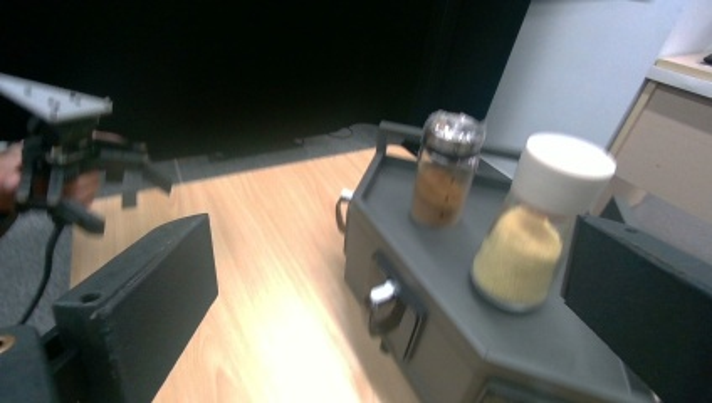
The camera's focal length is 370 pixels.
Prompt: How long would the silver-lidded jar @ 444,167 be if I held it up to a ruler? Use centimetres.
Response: 13.5 centimetres

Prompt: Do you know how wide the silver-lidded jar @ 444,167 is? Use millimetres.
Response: 65 millimetres

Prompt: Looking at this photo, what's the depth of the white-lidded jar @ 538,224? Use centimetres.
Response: 31.7 centimetres

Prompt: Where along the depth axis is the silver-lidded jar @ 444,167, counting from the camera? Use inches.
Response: 16.1 inches

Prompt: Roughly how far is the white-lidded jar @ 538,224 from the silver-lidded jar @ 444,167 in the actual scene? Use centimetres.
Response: 12.4 centimetres

